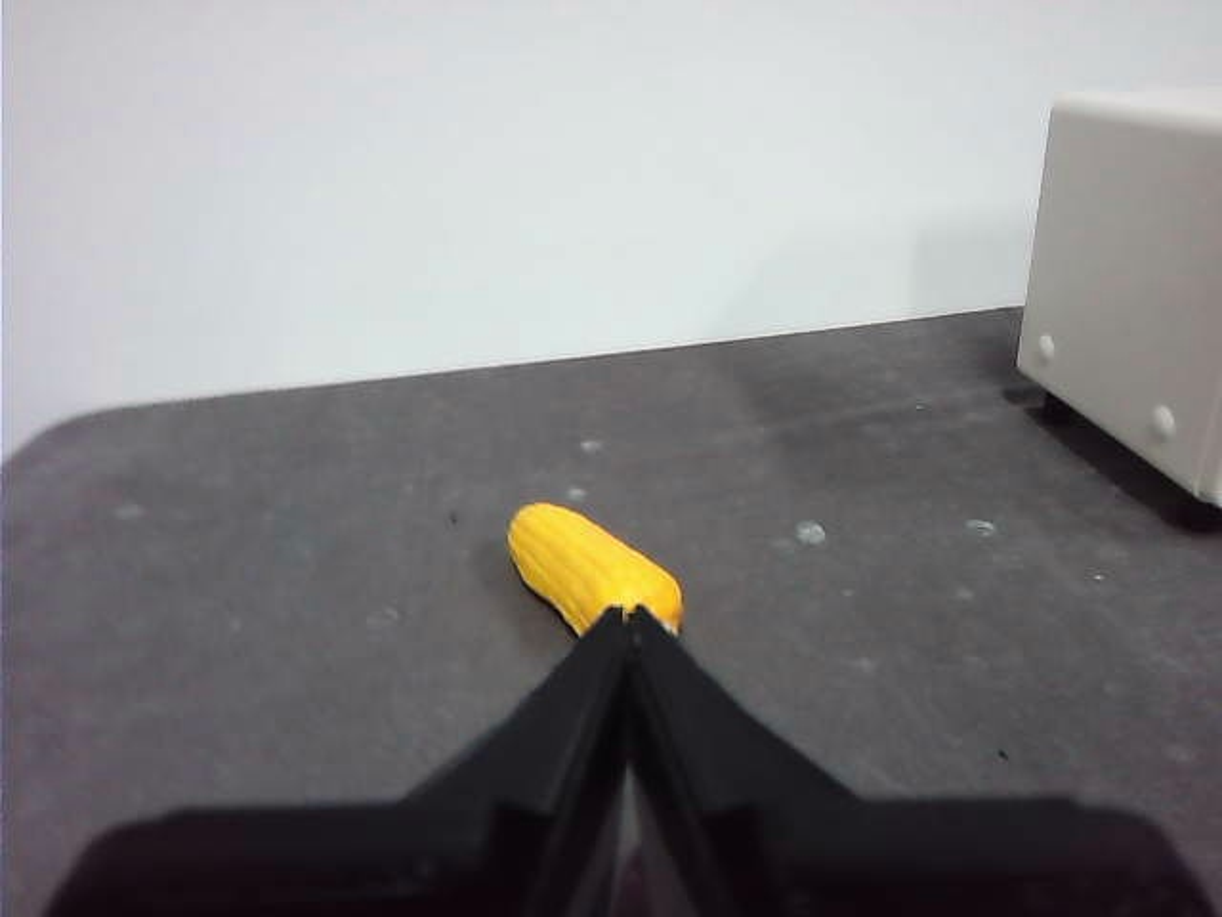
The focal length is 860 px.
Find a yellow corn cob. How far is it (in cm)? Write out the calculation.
Pixel: (587, 574)
Edge pixels: (565, 619), (618, 539)
Size in the image = √((618 − 565)² + (619 − 539)²) = 96 px
True size ≈ 4.5 cm
Depth = focal length × true size / size in the image = 860 × 4.5 / 96 = 40.3 cm
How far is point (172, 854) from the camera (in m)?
0.05
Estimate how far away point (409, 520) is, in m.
0.53
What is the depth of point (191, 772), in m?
0.35
